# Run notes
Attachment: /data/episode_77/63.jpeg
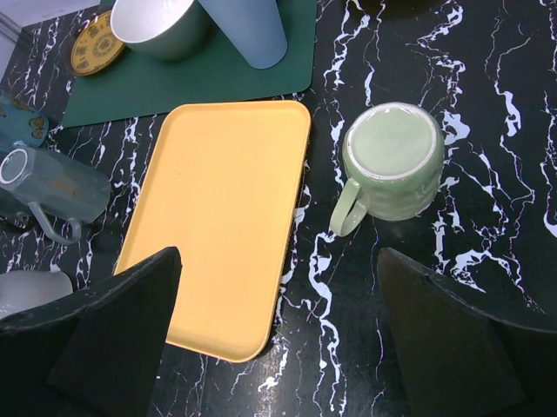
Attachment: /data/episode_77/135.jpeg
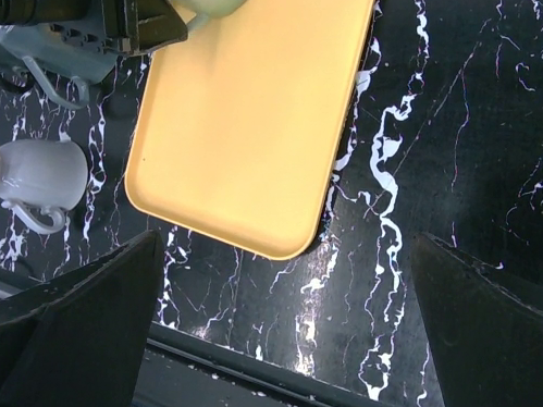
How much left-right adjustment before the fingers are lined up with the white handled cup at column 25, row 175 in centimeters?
26.9 cm left
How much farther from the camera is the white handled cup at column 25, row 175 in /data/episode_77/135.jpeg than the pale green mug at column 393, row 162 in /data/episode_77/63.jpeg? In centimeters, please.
16.1 cm
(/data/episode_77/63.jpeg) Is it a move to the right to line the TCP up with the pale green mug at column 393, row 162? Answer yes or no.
yes
